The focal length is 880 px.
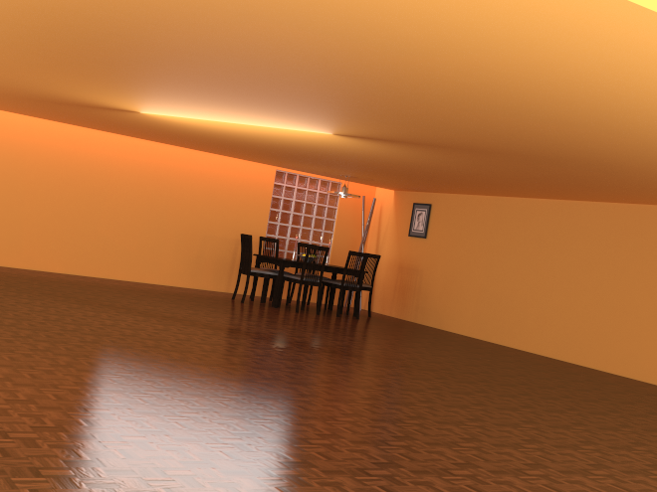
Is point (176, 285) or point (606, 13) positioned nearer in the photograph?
point (606, 13)

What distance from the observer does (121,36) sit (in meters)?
4.40

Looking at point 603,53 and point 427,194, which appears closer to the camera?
point 603,53

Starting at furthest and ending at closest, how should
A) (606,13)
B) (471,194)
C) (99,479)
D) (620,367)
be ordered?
(471,194) > (620,367) > (606,13) > (99,479)

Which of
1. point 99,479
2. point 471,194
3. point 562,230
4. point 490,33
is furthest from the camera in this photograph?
point 471,194

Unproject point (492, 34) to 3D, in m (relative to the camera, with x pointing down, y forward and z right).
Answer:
(-0.80, 3.36, 0.61)

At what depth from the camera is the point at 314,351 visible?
683 centimetres

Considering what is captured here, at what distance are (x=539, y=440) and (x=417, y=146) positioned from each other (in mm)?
3038

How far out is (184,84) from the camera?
568 cm

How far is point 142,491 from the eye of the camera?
268 cm

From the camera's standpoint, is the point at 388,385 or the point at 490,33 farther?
the point at 388,385

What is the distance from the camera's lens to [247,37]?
4.01 meters

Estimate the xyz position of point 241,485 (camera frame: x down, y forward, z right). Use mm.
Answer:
(795, 2921, -289)

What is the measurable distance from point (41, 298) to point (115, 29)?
12.2ft

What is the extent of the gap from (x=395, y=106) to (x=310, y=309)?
19.3ft

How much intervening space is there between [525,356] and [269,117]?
13.9 ft

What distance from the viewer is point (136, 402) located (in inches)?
155

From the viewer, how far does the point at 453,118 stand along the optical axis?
5.45m

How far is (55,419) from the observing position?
11.0 feet

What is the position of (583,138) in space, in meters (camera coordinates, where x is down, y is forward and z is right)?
(-0.66, 5.47, 1.55)

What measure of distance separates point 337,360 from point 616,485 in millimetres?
2885

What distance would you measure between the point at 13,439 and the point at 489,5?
2195 mm

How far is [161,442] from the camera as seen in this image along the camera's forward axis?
10.8 ft
